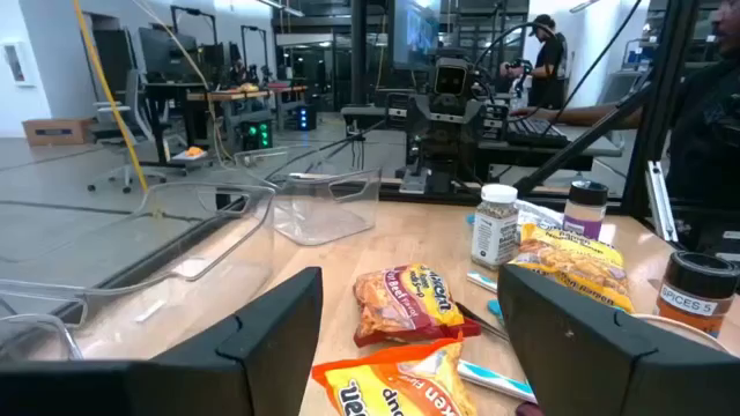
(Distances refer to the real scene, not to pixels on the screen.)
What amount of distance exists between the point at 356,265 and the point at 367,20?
3.086 ft

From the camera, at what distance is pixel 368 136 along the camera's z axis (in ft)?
4.285

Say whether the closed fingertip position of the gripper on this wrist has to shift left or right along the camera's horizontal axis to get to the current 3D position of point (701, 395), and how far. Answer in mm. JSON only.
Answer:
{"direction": "right", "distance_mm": 31}

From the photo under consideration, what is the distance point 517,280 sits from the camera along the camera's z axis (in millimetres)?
94

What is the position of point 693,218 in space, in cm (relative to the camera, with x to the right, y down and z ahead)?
(58.4, 1.3, 67.5)

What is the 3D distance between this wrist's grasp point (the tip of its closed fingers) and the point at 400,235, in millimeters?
498

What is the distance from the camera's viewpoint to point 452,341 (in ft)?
0.955

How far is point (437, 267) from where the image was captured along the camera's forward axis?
50.6 cm

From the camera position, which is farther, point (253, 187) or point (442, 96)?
point (253, 187)

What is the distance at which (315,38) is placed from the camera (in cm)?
509.8

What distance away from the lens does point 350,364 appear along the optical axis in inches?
10.62

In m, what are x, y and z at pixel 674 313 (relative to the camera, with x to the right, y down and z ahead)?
(0.249, 0.085, 0.306)

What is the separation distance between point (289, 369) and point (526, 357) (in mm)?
56

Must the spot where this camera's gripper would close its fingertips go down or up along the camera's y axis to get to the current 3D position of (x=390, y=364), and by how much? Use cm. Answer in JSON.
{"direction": "down", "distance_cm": 9.1}

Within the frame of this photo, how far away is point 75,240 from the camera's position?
242.1 centimetres

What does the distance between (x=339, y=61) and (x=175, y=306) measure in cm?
513.5

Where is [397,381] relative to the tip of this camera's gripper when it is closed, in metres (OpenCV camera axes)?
(0.007, 0.098, 0.147)

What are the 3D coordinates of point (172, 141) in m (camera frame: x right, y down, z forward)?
(-2.238, -0.784, 4.161)

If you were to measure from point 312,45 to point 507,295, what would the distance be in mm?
5502

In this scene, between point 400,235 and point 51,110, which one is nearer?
point 400,235

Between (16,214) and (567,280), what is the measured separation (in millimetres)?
3876

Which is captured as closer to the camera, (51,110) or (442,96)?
(442,96)

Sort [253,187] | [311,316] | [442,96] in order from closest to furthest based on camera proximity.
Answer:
[311,316], [442,96], [253,187]

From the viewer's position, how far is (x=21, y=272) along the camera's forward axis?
2052 mm

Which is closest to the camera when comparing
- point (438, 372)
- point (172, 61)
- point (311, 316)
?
point (311, 316)

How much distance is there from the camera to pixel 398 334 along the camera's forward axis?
1.119ft

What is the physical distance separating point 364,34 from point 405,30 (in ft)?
0.421
